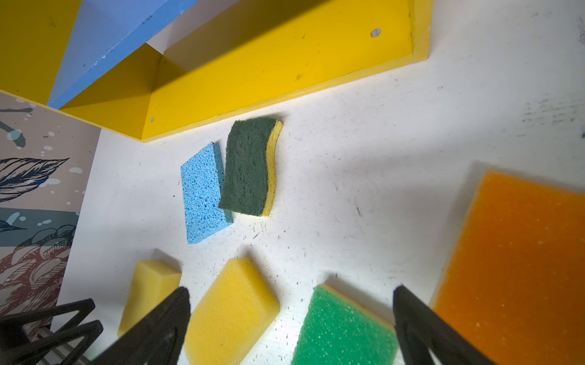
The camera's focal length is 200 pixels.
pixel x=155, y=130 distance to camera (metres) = 0.40
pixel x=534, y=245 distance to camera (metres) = 0.12
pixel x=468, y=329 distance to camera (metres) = 0.13
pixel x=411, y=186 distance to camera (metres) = 0.17
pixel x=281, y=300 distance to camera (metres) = 0.21
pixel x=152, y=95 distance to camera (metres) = 0.44
